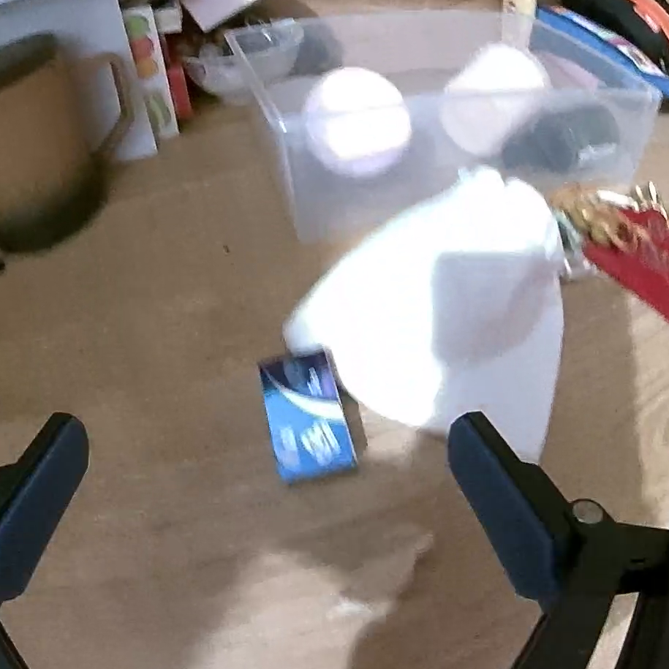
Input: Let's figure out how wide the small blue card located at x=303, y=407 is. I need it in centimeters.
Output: ~2.7 cm
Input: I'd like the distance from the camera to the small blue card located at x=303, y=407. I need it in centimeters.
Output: ~15.7 cm
